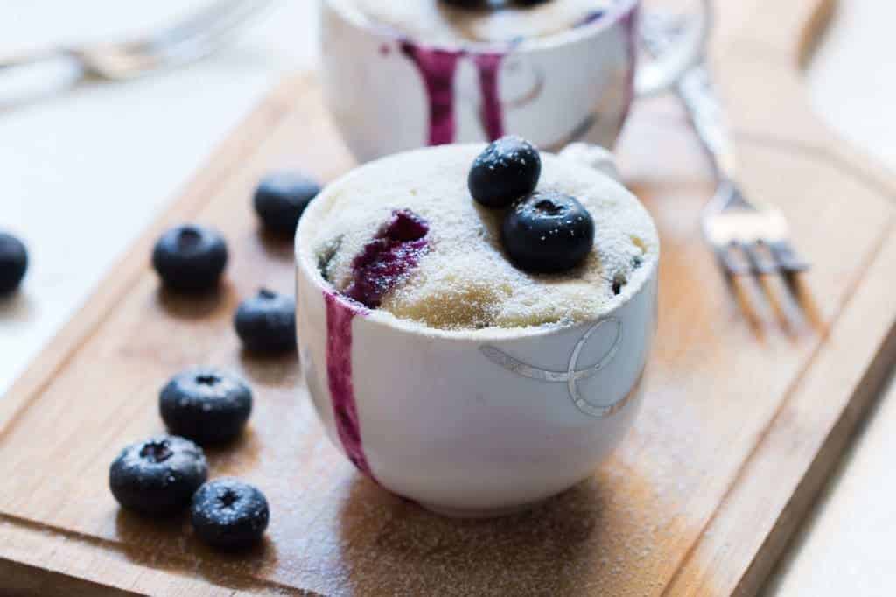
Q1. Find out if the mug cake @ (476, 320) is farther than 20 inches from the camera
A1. no

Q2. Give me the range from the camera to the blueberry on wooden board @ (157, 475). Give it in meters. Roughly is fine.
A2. 0.40 meters

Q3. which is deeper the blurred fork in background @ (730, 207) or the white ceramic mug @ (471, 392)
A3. the blurred fork in background

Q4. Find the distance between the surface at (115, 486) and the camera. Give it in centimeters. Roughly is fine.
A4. 41 centimeters

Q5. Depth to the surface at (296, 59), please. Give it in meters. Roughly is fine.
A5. 0.62 meters

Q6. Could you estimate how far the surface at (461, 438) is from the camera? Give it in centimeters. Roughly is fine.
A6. 39 centimeters

